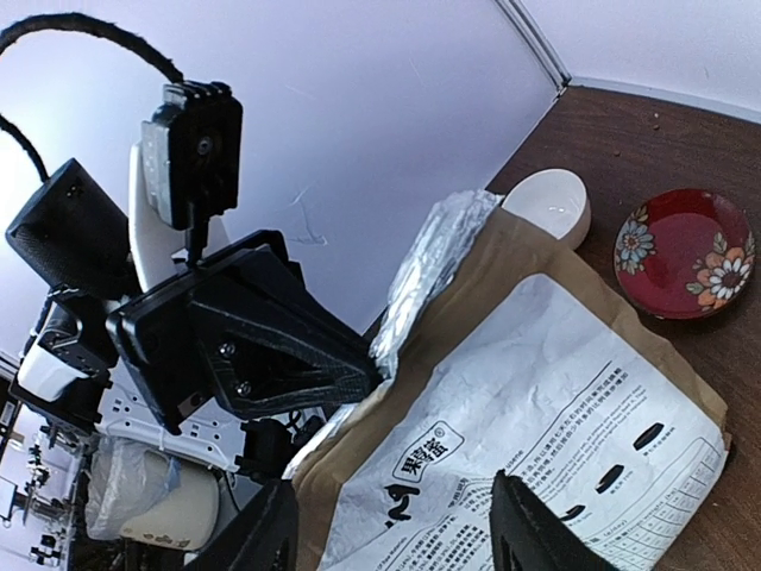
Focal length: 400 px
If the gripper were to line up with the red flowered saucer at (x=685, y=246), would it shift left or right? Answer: For the red flowered saucer at (x=685, y=246), it's right.
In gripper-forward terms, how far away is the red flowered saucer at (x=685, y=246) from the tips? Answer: About 26.2cm along the axis.
